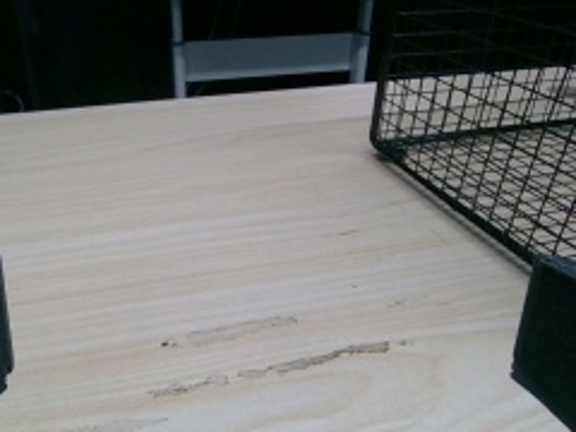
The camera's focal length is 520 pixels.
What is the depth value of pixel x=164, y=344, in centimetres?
Close to 20.9 cm.
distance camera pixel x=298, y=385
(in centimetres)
The camera is 19.6 cm from pixel x=298, y=385.
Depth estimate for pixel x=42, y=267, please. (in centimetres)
About 25.0 cm from the camera.
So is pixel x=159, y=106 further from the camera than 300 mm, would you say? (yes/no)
yes
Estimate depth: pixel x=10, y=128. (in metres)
Its depth is about 0.415 m.
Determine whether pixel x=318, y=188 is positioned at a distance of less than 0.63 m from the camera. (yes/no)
yes
